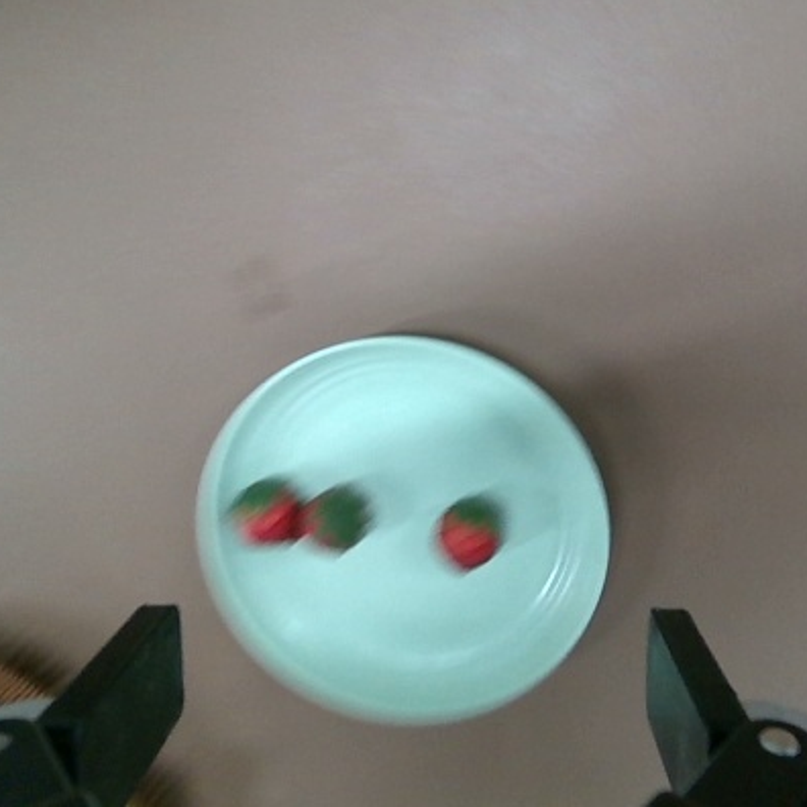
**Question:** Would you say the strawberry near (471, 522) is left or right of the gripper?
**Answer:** right

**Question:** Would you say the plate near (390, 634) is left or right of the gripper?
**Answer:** left

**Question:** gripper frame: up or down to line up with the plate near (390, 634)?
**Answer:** down

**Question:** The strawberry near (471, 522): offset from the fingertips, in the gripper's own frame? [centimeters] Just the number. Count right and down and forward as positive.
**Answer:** 1.2, 5.1, 21.2

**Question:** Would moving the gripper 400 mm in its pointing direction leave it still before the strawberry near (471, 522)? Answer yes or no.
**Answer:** No.

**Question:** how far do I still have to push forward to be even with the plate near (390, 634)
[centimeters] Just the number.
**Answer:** 23.3

